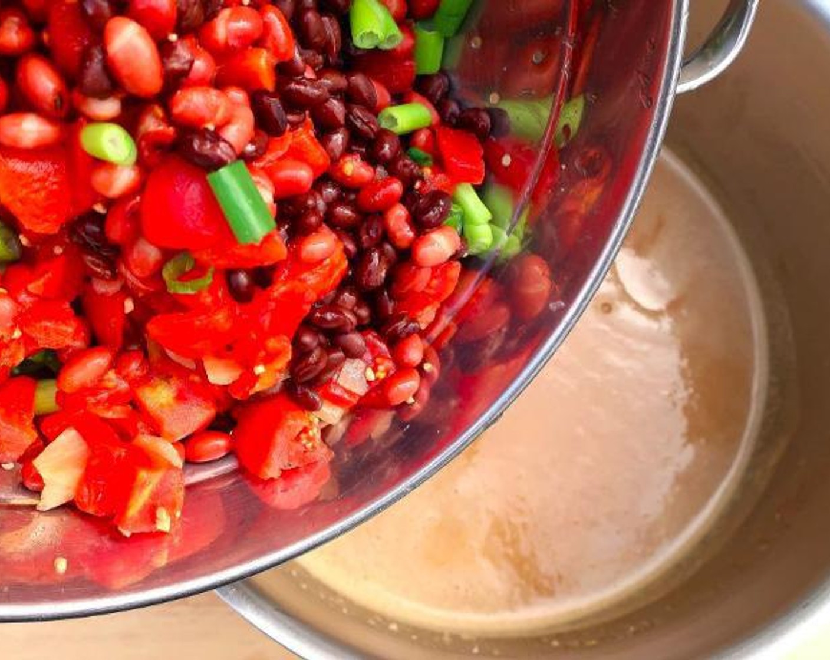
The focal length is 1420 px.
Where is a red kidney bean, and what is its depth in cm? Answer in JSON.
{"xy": [131, 53], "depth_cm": 27.8}
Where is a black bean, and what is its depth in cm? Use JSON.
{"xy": [206, 148], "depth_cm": 28.3}
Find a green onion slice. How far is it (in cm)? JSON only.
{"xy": [241, 203], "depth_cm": 28.9}
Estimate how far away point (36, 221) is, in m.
0.30
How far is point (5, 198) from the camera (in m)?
0.29
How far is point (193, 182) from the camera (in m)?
0.29
